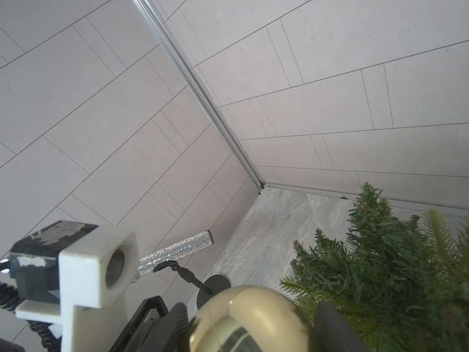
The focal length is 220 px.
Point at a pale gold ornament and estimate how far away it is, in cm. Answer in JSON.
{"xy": [262, 322], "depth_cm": 8.1}
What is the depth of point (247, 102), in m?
0.637
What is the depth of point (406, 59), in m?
0.358
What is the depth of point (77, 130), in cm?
52.9
